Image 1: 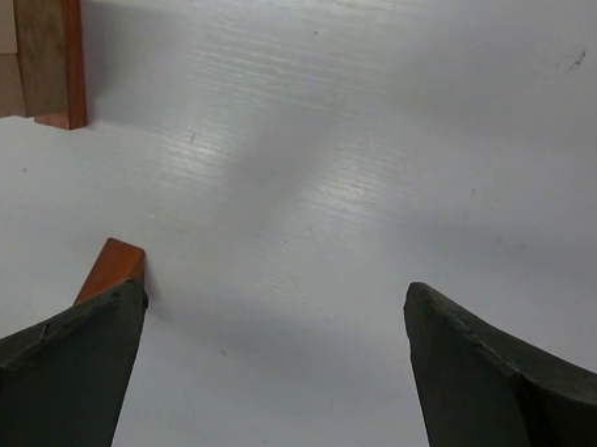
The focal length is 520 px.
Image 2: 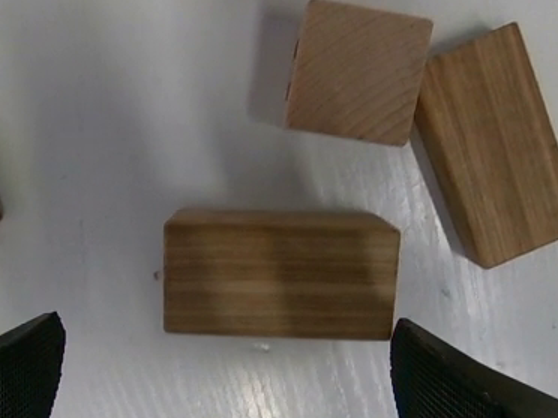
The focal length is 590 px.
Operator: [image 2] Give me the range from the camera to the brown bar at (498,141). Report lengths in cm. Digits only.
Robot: 16.0
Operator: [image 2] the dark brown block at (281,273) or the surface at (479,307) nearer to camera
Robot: dark brown block at (281,273)
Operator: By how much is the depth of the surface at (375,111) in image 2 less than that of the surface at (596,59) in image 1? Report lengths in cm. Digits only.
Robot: 5.6
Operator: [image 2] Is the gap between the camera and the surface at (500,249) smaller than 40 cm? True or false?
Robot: True.
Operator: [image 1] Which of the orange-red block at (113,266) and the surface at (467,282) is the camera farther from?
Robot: orange-red block at (113,266)
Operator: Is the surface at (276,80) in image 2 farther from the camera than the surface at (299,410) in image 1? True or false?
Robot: False.
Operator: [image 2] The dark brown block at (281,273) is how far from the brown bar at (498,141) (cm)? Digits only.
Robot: 6.8
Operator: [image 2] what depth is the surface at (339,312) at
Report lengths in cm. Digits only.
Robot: 14.9
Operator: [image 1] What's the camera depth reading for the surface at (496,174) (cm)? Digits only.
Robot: 22.9
